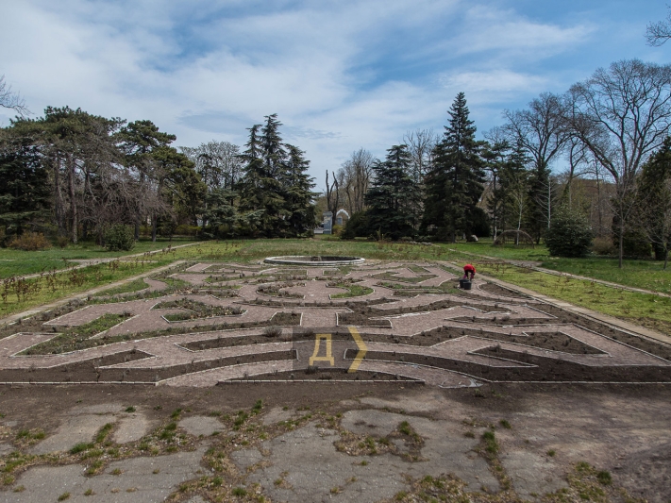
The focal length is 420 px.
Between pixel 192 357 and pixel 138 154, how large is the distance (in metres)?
31.4

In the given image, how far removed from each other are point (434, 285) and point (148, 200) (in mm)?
22770

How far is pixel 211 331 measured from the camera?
6853 millimetres

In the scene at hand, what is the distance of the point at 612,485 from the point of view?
9.33 feet

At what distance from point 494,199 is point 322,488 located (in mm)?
39517

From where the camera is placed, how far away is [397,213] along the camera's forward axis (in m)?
37.6

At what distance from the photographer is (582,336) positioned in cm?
688

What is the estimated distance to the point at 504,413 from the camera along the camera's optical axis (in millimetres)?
3962

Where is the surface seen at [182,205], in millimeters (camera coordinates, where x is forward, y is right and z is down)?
(36516, -13528, -4085)

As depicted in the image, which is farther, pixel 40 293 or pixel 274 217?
pixel 274 217

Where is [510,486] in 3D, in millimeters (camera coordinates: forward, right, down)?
(2804, 1172, 1579)

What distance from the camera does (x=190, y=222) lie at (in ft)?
144

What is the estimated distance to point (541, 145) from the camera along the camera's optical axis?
117 ft

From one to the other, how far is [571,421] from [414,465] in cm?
178

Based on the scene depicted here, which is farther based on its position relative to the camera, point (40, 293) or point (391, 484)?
point (40, 293)

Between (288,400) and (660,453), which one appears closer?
(660,453)

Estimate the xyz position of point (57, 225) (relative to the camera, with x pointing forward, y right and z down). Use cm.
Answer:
(2809, -1901, -180)

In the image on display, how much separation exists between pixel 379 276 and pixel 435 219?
24.3 meters

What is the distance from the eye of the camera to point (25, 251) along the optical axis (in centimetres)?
2216

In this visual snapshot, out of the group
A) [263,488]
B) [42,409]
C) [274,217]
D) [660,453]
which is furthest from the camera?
[274,217]

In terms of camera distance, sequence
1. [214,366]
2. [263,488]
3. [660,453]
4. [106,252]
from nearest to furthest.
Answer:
[263,488] → [660,453] → [214,366] → [106,252]

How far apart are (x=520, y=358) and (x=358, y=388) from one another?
254cm

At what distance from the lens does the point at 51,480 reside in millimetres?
2776
